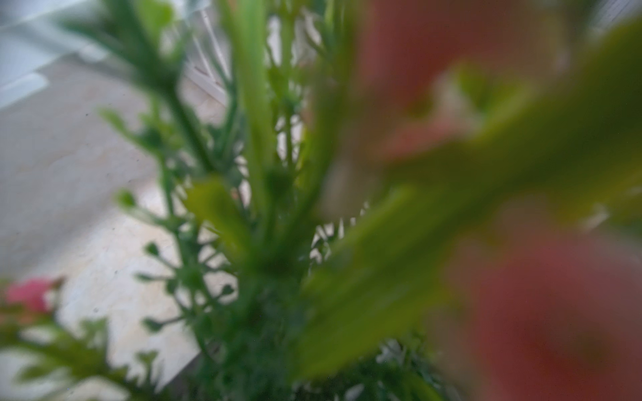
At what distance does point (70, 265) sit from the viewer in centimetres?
16.8

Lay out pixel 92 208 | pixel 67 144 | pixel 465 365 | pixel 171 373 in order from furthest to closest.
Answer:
pixel 67 144
pixel 92 208
pixel 171 373
pixel 465 365

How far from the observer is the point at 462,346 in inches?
2.18

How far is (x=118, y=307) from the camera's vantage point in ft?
0.51

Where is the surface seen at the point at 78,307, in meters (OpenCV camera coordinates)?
(-0.173, 0.063, 0.155)

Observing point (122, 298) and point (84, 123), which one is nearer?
point (122, 298)

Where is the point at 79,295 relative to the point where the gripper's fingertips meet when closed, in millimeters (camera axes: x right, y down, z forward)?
(-176, 6, 63)

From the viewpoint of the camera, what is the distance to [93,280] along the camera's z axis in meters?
0.16

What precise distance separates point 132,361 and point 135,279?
5.0 centimetres

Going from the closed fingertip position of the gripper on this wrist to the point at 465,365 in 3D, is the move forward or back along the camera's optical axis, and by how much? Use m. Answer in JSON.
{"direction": "back", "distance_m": 0.048}

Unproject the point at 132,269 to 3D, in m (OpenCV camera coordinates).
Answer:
(-0.145, 0.041, 0.166)

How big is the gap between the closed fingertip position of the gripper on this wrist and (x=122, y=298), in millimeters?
158

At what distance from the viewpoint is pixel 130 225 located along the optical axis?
181 mm

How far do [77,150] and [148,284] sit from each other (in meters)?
0.16

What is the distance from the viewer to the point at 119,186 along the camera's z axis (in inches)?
7.73

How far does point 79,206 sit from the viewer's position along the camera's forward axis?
188mm

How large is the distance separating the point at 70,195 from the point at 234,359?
23.0 cm

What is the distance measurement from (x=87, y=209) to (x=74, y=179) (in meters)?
0.04

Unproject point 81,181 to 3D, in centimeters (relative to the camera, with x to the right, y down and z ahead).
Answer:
(-21.8, -2.4, 19.9)

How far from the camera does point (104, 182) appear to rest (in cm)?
19.8

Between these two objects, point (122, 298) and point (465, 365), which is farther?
point (122, 298)

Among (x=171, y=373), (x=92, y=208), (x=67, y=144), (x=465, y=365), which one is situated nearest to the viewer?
(x=465, y=365)

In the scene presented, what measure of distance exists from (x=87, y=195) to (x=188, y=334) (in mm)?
154

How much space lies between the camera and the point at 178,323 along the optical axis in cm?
15.0

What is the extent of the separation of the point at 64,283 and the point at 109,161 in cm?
10.3

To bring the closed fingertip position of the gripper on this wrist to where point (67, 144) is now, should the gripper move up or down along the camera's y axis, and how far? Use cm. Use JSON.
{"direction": "up", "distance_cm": 11.1}
